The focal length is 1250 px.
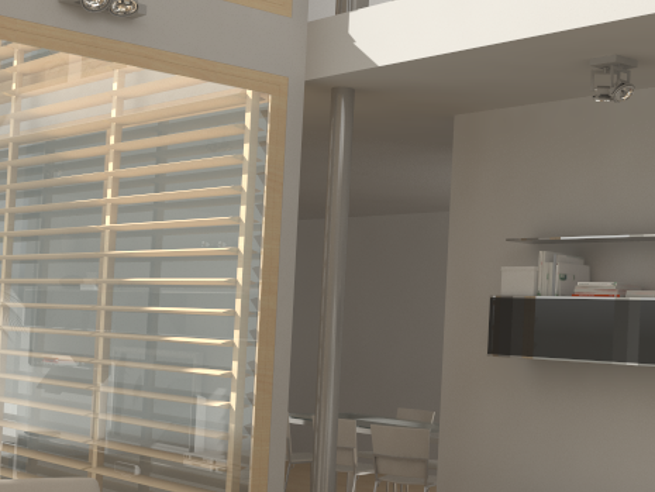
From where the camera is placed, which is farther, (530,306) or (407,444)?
(407,444)

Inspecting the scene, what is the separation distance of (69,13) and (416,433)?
12.9 ft

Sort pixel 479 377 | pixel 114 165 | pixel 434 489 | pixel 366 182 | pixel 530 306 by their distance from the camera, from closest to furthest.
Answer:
1. pixel 114 165
2. pixel 530 306
3. pixel 479 377
4. pixel 366 182
5. pixel 434 489

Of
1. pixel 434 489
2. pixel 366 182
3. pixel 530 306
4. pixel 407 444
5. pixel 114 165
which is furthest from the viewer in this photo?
pixel 434 489

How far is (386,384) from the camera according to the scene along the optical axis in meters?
13.2

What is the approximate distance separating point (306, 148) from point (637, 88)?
10.6ft

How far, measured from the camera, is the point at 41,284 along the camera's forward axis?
18.1 ft

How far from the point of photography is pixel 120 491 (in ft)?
18.8

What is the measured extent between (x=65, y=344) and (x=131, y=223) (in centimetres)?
63

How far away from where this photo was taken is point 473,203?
273 inches

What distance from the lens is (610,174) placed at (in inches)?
243

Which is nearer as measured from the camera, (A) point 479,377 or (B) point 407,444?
(A) point 479,377

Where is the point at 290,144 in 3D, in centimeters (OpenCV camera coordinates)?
(-18, -51, 635)

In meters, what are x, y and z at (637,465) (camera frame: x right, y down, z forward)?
(1.49, 1.06, 5.89)

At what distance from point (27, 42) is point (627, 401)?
3.21 m

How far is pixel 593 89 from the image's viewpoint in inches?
217

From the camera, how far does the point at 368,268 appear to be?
535 inches

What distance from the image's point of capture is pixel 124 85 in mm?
5794

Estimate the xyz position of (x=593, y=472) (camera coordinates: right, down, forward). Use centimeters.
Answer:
(132, 113, 610)

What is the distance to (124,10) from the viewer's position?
571cm

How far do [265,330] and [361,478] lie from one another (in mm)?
6290

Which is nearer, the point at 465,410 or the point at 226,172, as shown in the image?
the point at 226,172

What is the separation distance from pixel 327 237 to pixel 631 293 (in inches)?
64.3
